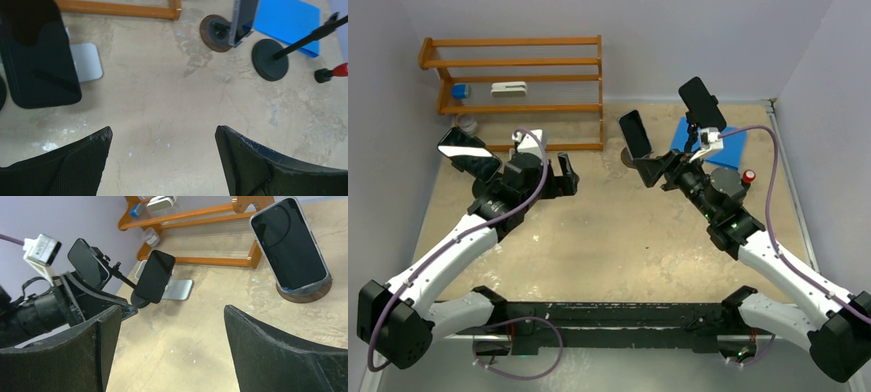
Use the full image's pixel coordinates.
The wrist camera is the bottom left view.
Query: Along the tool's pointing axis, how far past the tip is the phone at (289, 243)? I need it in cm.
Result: approx. 16.9 centimetres
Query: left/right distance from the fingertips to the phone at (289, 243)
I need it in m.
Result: right 0.188 metres
